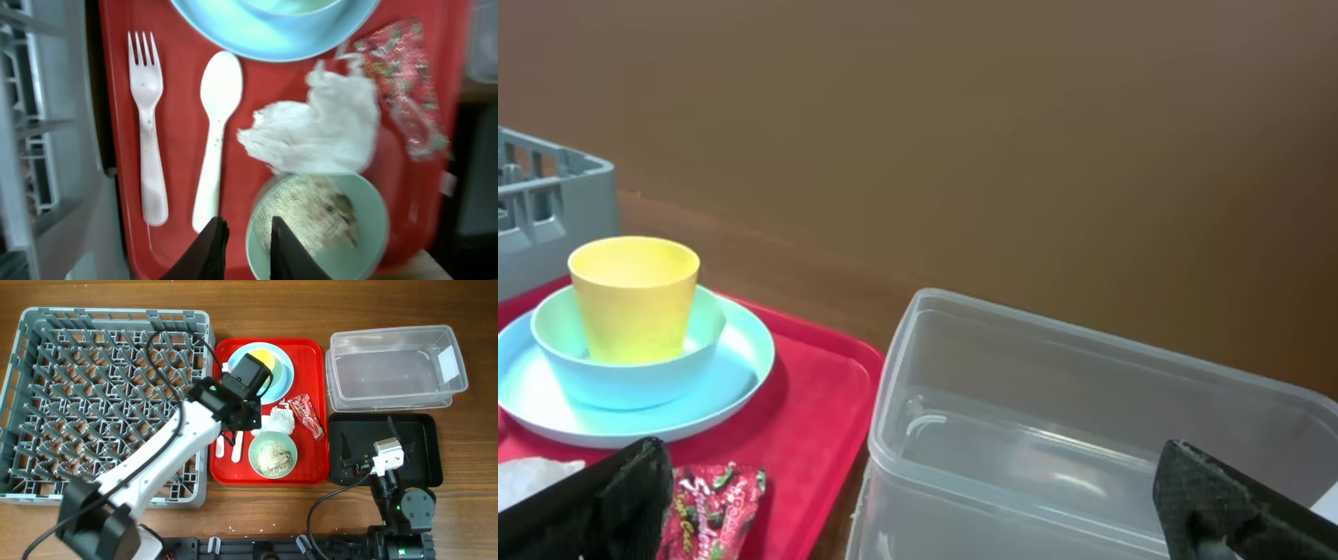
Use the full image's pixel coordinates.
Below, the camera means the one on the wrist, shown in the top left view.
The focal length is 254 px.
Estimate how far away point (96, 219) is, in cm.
18.2
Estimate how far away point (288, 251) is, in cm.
6.7
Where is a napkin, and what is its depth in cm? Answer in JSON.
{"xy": [319, 124], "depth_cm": 19.5}
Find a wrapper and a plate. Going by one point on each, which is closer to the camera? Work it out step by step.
Wrapper: pixel (405, 85), depth ≈ 23.3 cm
Plate: pixel (271, 31), depth ≈ 20.3 cm
Depths: 20.3 < 23.3
Closer to the camera: plate
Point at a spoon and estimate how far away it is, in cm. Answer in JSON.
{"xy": [214, 133], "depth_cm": 21.7}
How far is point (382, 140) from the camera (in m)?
0.245
